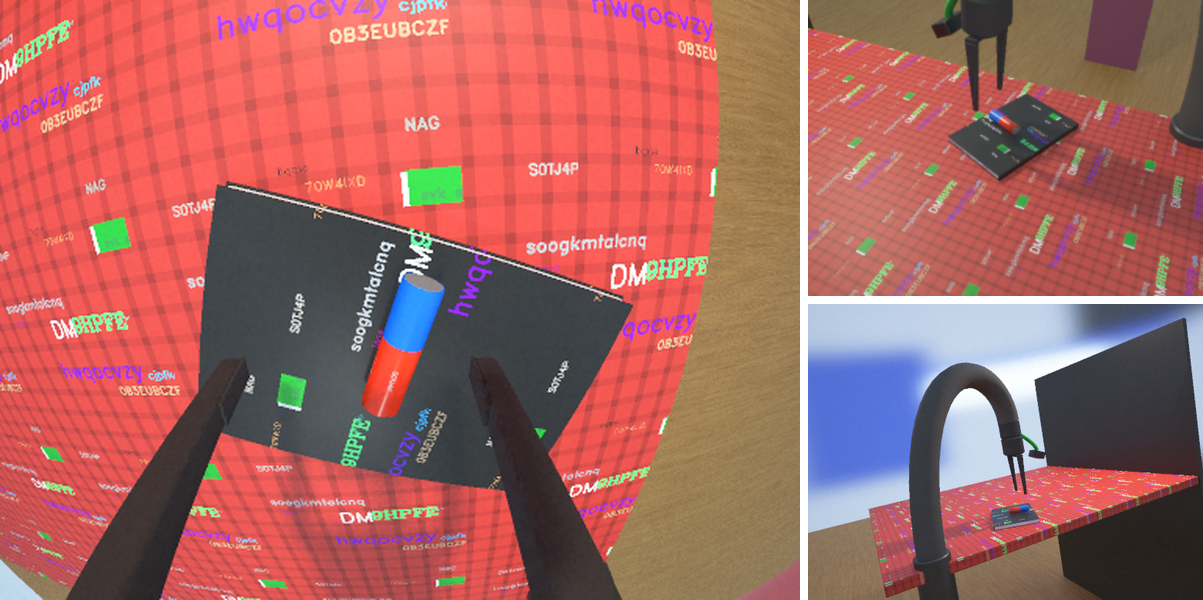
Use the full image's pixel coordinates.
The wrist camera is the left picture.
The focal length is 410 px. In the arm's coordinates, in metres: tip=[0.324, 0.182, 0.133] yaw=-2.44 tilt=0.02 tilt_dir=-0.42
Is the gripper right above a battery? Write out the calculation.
Battery: at (402, 343)
Going straight down, the gripper lands at: (366, 292)
Error right in the image ≈ 0.015 m
Error up in the image ≈ -0.015 m
Image right, in the arm's axes = (cos(yaw), sin(yaw)) = (cos(-2.44), sin(-2.44)) = (-0.764, -0.645)
Image up, in the arm's axes = (-sin(yaw), cos(yaw)) = (0.645, -0.764)
Move = error right * image right + error up * image up = 0.015 * (-0.764, -0.645) + (-0.015) * (0.645, -0.764) = (-0.021, 0.002) m
Target = tip + move = (0.324, 0.182) + (-0.021, 0.002) = (0.303, 0.184) m
Length of the move = sqrt((-0.021)^2 + 0.002^2) = 0.021 m
Lined up (within 0.02 m)? 0.021 >= 0.02, so no
